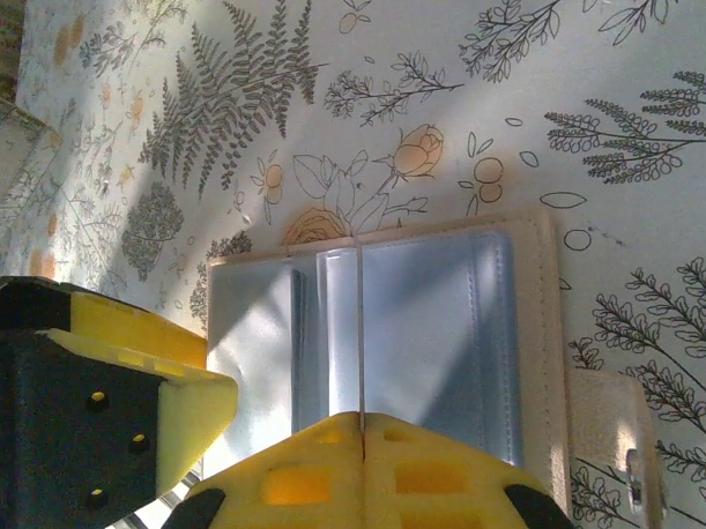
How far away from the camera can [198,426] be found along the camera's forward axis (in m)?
0.143

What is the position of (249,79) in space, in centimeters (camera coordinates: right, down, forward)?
(-4.9, -8.7, 21.2)

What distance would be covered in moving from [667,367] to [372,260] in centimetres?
8.3

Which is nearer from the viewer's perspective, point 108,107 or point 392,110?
point 392,110

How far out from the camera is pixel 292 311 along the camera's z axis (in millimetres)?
164

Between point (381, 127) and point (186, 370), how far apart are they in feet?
0.350

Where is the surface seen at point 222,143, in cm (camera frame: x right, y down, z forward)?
(-6.4, -5.9, 22.3)

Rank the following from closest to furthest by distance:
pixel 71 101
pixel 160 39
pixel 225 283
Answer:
1. pixel 225 283
2. pixel 160 39
3. pixel 71 101

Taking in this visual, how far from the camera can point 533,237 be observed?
12.1 centimetres

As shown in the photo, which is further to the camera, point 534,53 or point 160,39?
point 160,39

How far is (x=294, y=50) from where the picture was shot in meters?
0.192

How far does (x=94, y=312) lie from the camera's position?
0.604 ft

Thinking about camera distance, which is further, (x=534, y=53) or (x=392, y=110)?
(x=392, y=110)

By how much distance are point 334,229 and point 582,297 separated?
0.089 metres

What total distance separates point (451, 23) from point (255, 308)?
0.400 ft

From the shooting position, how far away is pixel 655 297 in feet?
0.332

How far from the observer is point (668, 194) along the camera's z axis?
10.1 cm

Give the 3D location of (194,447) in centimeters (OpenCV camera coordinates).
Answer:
(-5.0, 5.8, 14.1)

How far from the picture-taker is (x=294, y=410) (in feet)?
0.530

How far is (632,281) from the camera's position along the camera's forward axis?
10.5cm

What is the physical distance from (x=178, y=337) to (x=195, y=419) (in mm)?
69

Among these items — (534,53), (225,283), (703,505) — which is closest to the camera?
(703,505)

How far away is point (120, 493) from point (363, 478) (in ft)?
0.314
